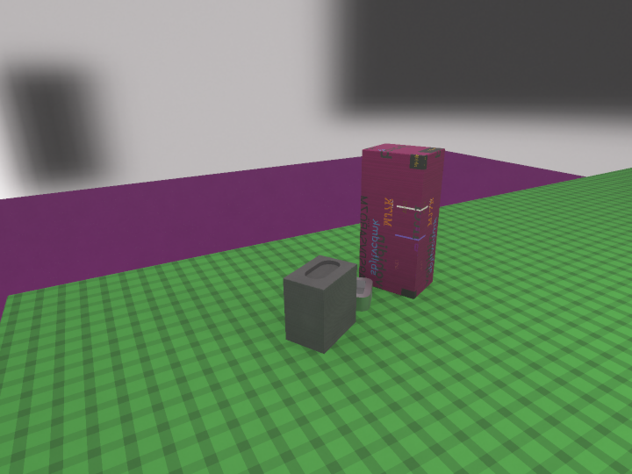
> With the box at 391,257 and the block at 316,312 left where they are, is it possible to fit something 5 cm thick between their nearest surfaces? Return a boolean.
true
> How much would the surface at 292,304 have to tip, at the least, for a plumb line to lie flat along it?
approximately 0 deg
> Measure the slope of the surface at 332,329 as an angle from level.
approximately 90 deg
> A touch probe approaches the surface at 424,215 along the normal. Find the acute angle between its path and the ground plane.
approximately 0 deg
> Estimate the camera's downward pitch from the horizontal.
approximately 21 deg
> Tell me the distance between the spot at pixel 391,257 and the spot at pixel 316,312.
approximately 16 cm
